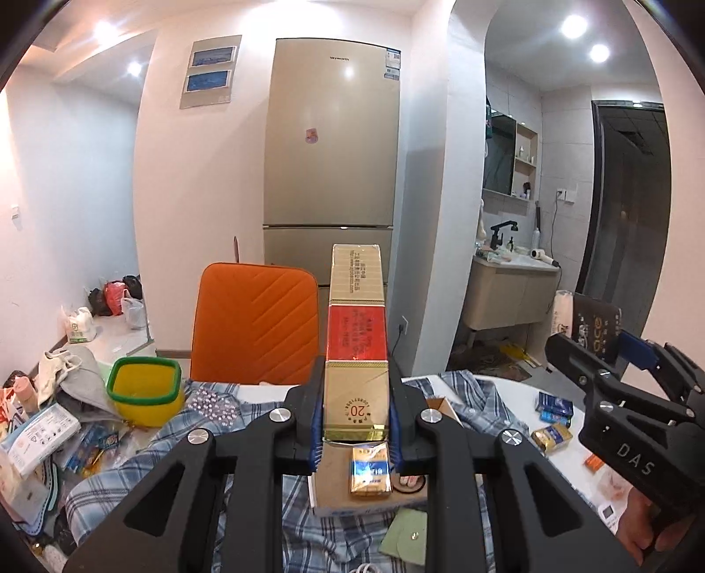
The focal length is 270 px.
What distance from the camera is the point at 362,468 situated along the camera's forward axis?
1.055 feet

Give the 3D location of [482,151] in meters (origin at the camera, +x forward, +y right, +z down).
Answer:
(1.081, 0.641, -0.696)

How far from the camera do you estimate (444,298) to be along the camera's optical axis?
1336mm

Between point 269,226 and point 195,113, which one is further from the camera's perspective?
point 195,113

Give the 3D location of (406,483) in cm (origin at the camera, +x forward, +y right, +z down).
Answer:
(30.9, 7.7, 26.7)

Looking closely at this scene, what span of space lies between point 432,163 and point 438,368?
1148 millimetres

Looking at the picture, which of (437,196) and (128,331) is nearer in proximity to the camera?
(437,196)

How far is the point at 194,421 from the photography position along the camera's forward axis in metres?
0.346

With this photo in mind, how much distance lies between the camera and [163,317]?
1.490 metres

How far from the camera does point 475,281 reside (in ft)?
4.598

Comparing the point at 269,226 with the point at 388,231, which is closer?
the point at 269,226

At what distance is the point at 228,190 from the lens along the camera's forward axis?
1.315 m

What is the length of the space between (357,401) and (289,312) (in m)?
0.589

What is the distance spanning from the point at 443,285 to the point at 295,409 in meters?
1.320

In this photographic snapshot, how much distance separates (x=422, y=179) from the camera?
1.293 meters

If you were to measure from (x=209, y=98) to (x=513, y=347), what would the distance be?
2.847 m

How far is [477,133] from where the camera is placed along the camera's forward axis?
1.042 m
